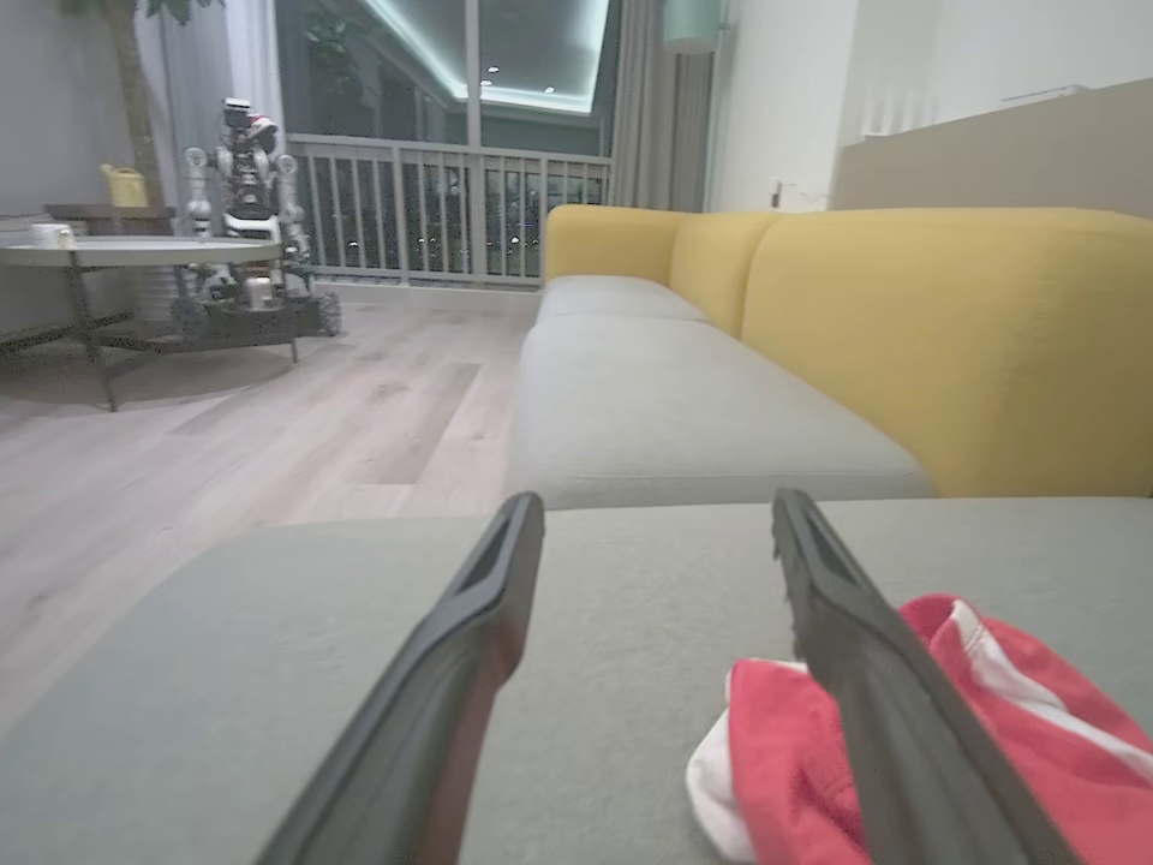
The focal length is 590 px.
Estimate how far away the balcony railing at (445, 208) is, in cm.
367.1
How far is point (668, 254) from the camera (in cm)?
289.7
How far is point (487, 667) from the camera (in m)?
0.075
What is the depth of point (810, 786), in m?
0.223
